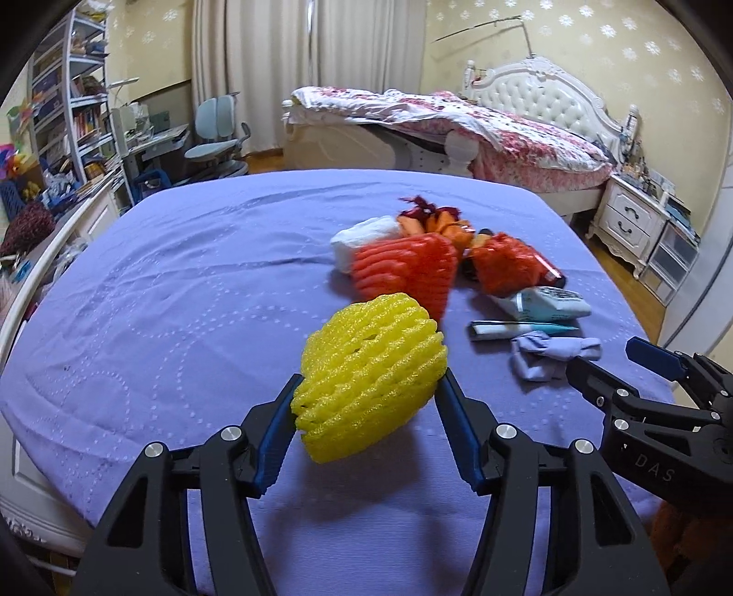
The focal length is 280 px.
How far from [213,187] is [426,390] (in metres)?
0.472

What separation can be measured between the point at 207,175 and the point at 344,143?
152.7cm

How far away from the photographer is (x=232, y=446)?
0.217ft

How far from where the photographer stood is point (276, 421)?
8.2 cm

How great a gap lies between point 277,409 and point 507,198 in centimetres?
43.0

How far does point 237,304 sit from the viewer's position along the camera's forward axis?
20.4cm

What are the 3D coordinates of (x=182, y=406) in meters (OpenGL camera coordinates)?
(-0.116, -0.061, -0.140)

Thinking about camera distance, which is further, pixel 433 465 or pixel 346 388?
pixel 433 465

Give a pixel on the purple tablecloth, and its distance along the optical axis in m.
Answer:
(183, 293), 0.210 m

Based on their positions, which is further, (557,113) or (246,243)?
(557,113)

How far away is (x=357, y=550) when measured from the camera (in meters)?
0.096

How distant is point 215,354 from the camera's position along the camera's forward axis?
6.72 inches

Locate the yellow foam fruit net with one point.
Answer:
[370,374]

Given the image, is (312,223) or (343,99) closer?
(312,223)

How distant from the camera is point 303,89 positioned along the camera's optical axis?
1453 mm

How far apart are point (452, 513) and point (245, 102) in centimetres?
297.5

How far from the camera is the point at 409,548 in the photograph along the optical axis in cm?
9.6

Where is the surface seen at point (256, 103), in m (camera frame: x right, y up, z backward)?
(-1.060, 1.937, -1.986)

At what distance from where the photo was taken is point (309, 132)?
1518mm
